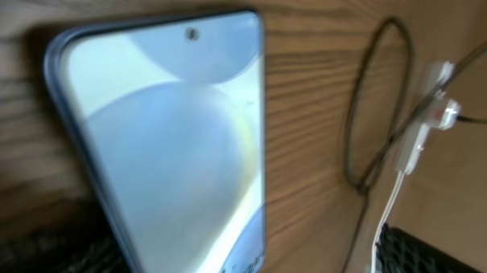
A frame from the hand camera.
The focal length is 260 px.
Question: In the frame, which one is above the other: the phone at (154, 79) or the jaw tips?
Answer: The phone at (154, 79) appears above the jaw tips in the frame.

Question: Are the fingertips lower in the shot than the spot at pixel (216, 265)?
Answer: No.

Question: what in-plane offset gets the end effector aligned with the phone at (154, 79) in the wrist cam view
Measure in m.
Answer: It needs 0.028 meters left and 0.056 meters up.

